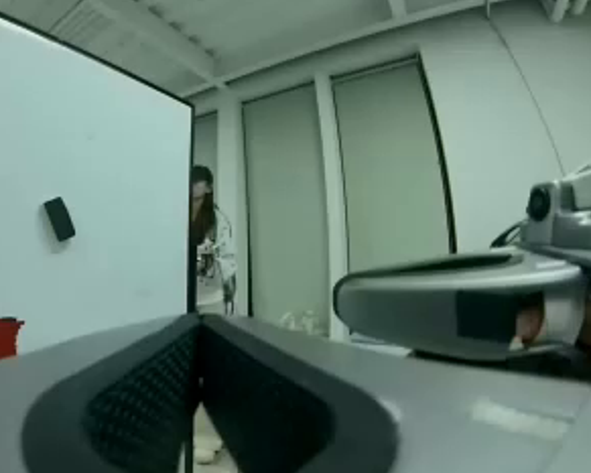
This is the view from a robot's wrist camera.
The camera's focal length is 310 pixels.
**Check: the dark eraser at 59,222 nearer than 30 cm to camera? Return a boolean.**
false

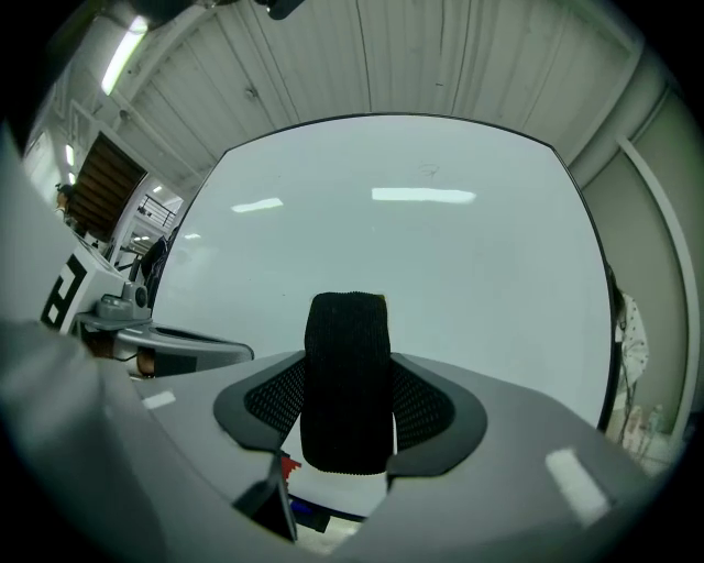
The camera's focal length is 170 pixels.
**Check: the eraser at 348,329 nearer than 4 cm to camera? Return a boolean.**
false

